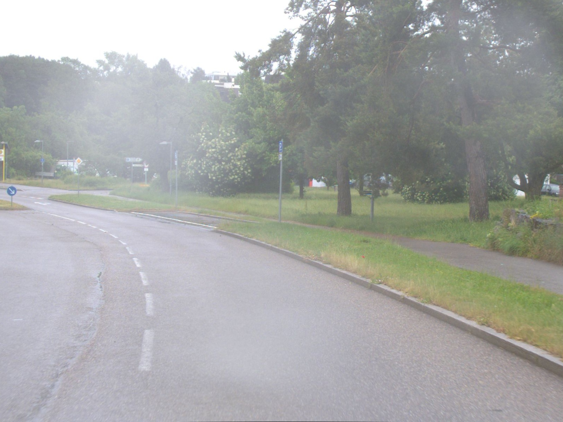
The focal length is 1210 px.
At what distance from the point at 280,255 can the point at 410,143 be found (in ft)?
58.6

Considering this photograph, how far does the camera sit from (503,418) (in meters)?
8.16

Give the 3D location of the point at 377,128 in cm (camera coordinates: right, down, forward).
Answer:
(310, -266, 3899)

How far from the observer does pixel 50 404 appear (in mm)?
8818

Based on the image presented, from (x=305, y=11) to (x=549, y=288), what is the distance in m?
35.1

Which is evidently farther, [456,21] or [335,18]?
[335,18]

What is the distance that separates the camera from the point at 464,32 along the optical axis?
118 feet

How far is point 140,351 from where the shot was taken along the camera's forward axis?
11.6 metres

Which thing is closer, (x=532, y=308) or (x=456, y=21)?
(x=532, y=308)

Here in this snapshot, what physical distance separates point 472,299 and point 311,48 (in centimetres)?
3657

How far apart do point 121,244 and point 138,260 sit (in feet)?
19.6

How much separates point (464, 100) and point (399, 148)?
20.4 ft

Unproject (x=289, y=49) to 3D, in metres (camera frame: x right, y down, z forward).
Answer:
(0.34, -6.63, 49.69)

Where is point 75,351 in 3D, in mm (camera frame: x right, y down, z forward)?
(-2022, 1365, 11809)

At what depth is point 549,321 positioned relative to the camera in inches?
477

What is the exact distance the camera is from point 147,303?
636 inches

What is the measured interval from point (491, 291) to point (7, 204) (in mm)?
60260

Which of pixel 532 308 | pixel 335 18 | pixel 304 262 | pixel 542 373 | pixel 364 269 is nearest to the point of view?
pixel 542 373

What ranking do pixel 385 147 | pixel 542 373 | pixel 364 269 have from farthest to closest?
1. pixel 385 147
2. pixel 364 269
3. pixel 542 373

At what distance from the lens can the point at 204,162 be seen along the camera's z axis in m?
77.7

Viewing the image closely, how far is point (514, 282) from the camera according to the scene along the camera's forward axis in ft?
58.6

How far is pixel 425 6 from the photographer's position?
35.7 m

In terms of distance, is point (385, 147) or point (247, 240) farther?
point (385, 147)
